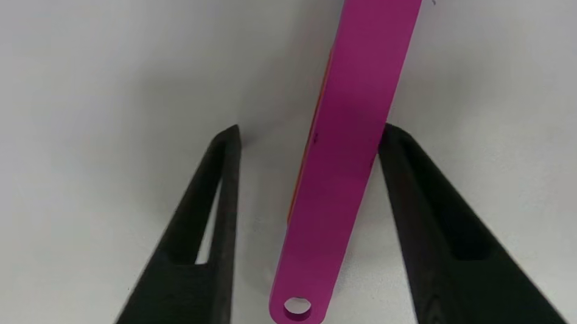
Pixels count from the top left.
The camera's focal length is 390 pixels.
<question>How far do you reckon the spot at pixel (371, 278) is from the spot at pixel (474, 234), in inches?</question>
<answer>2.5 inches</answer>
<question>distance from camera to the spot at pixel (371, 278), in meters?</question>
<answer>0.140 meters</answer>
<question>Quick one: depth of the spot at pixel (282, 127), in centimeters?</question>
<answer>12.5 centimeters</answer>
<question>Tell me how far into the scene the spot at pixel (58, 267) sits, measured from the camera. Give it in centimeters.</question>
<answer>14.2 centimeters</answer>
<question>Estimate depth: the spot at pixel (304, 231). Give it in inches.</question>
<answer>4.8 inches</answer>
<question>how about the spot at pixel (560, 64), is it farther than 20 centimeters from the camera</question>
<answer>nope</answer>
